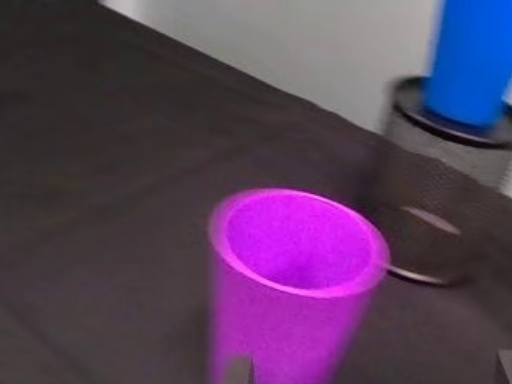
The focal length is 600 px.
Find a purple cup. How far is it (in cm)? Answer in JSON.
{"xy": [300, 261], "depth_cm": 26.4}
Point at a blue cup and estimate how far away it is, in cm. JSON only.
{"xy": [499, 0], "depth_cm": 28.9}
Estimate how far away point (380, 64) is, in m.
0.83
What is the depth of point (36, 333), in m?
0.26
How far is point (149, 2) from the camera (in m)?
1.02
